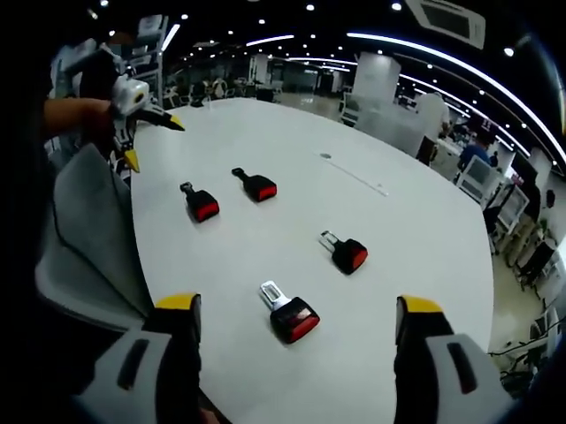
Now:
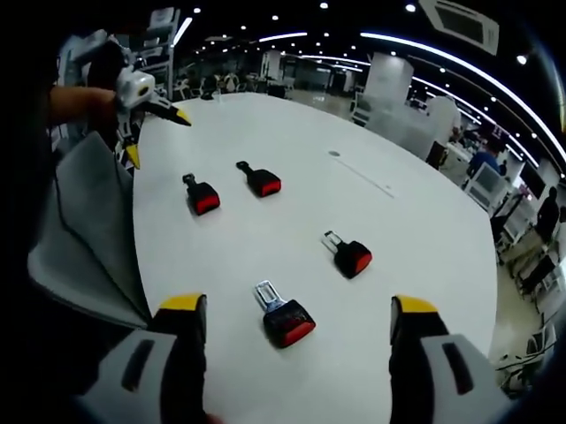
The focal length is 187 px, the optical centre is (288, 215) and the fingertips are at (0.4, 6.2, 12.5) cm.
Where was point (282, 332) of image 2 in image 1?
[289, 328]
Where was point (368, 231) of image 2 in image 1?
[362, 229]
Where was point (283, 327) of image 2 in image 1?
[290, 323]
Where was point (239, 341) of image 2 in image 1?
[245, 339]
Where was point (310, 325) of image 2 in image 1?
[315, 320]
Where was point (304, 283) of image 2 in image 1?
[304, 282]
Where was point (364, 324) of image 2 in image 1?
[365, 317]
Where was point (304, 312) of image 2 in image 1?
[309, 308]
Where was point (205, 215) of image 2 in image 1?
[206, 221]
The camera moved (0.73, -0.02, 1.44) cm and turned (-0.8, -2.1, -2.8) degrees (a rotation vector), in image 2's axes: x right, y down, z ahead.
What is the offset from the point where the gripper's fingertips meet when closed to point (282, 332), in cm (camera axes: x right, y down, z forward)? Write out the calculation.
In image 1: (289, 328)
Lens distortion: too large to triangulate
Depth by eye ≈ 17.3 cm
Right of the camera ≈ -0.6 cm
Down from the camera ≈ 12.6 cm
Offset = (right, down, depth) − fingertips = (-0.6, 12.6, 17.3) − (0.4, 6.2, 12.5) = (-1.0, 6.4, 4.8) cm
Between the fingers? no
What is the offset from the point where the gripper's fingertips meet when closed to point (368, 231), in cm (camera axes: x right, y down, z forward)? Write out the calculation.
In image 1: (362, 229)
Lens distortion: small
Corrected for the turn = (362, 229) rotated by (0.8, 2.1, 2.8) degrees = (369, 230)
Disparity in x = 369 − 368 = 1 px, too small to triangulate
Depth by eye ≈ 34.0 cm
Right of the camera ≈ 15.4 cm
Down from the camera ≈ 3.1 cm
Offset = (right, down, depth) − fingertips = (15.4, 3.1, 34.0) − (0.4, 6.2, 12.5) = (15.0, -3.1, 21.5) cm
Between the fingers? no
